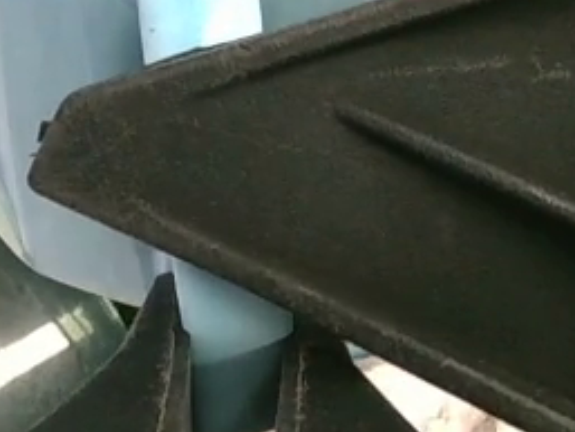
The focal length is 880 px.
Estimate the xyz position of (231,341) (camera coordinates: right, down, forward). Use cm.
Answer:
(-0.7, 1.6, 11.2)

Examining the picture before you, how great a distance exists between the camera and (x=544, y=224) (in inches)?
4.12

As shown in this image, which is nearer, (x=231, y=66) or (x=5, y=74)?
(x=231, y=66)

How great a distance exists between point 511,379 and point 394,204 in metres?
0.03

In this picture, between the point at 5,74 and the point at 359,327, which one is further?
the point at 5,74

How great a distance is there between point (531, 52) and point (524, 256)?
2.4cm

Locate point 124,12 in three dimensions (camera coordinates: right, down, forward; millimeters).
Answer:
(-21, -27, 114)

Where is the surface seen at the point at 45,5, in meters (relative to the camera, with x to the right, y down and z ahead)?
(-0.032, -0.028, 0.114)

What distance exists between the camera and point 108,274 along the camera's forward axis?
0.480 feet

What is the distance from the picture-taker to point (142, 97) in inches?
3.94

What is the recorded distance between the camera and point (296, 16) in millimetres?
121

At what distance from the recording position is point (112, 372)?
10.1 cm

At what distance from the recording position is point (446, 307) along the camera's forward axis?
10.6 cm

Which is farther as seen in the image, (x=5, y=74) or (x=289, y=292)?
(x=5, y=74)

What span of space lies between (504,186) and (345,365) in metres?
0.03

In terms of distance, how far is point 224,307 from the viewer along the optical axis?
0.372 ft

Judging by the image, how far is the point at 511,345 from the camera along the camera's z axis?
0.353 feet

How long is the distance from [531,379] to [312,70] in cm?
4.6

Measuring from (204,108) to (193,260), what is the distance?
1.8cm

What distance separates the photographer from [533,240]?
0.10 meters
